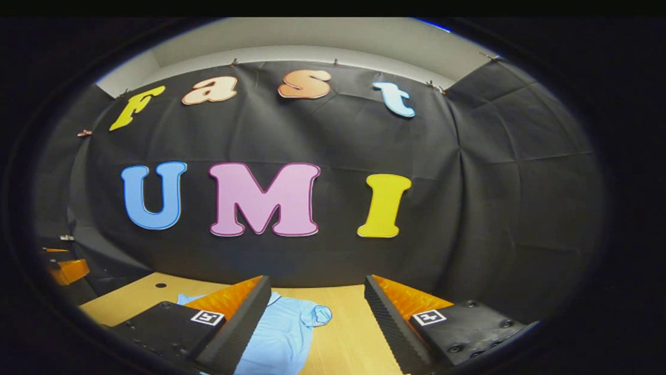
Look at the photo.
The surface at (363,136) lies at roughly 0.622 meters from the camera.
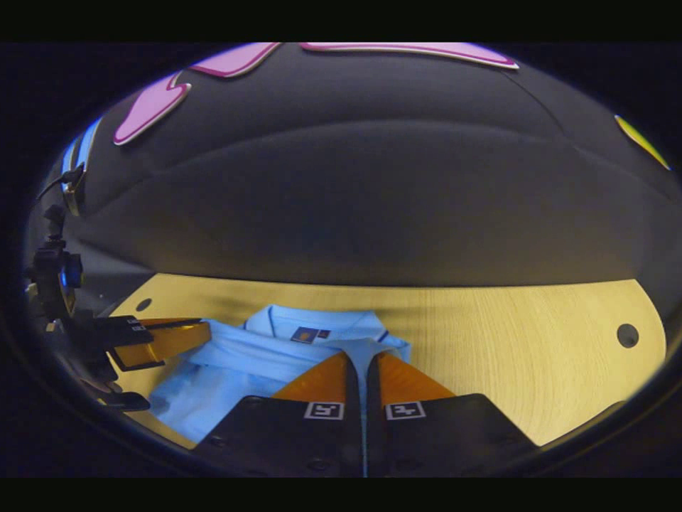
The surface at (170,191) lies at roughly 0.252 meters from the camera.
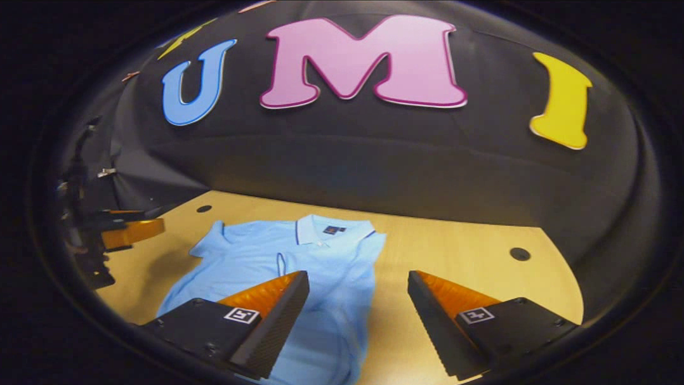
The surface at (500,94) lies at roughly 0.240 meters from the camera.
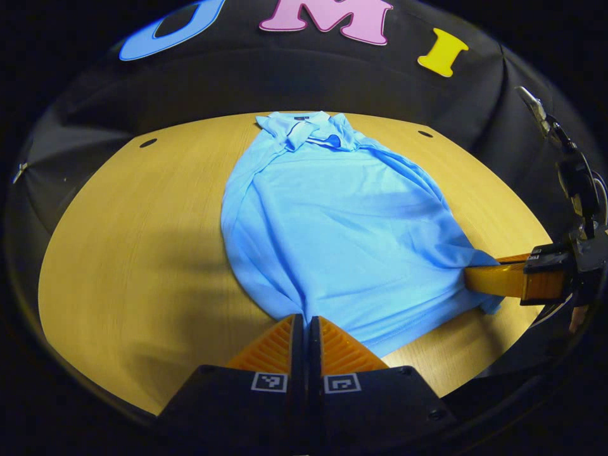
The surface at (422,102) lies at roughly 0.490 meters from the camera.
